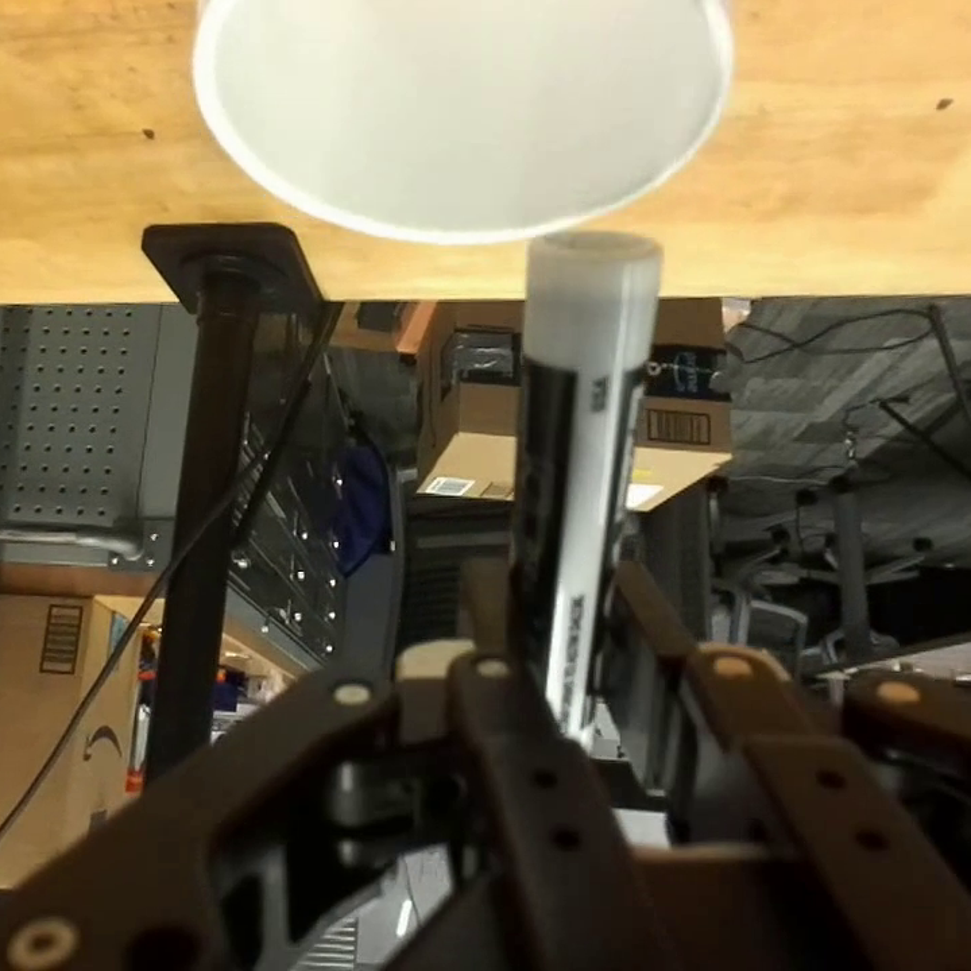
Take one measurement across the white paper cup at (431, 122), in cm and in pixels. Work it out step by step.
Physical size ≈ 9.4 cm
Opposite edges: (205, 122), (718, 122)
Size in pixels = 718 − 205 = 513 px
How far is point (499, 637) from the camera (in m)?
0.140
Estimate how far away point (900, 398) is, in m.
2.904
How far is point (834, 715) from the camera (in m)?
0.124
